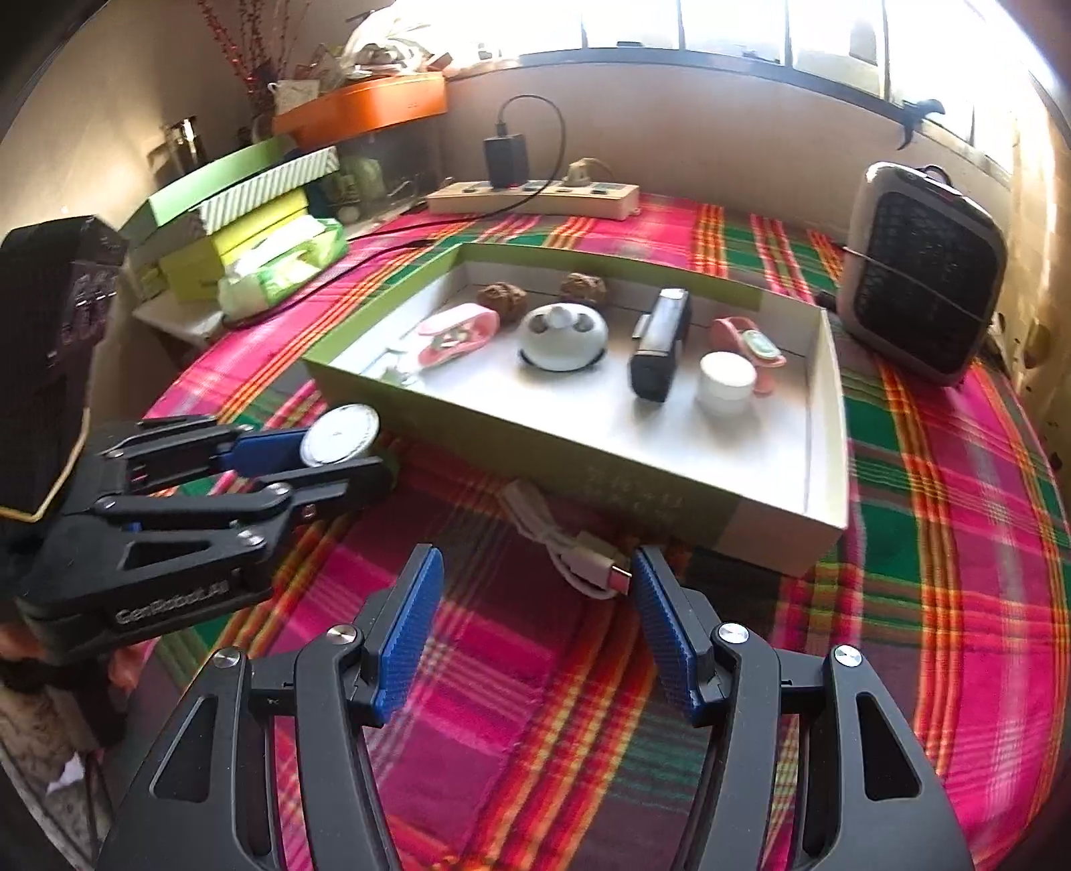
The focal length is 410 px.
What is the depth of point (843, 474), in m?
0.112
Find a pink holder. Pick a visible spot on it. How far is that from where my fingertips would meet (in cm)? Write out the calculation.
Where the fingertips would meet: pixel (535, 563), depth ≈ 12.9 cm
Pink holder: pixel (462, 327), depth ≈ 21.8 cm
Ahead = object depth - fingertip depth = 21.8 - 12.9 = 8.9 cm
Right of the fingertips ≈ -3.9 cm
Down from the fingertips ≈ -10.3 cm
Distance = √(ahead² + right² + down²) = √(8.9² + (-3.9)² + (-10.3)²) = 14.2 cm
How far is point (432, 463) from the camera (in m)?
0.178
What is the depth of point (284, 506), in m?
0.109
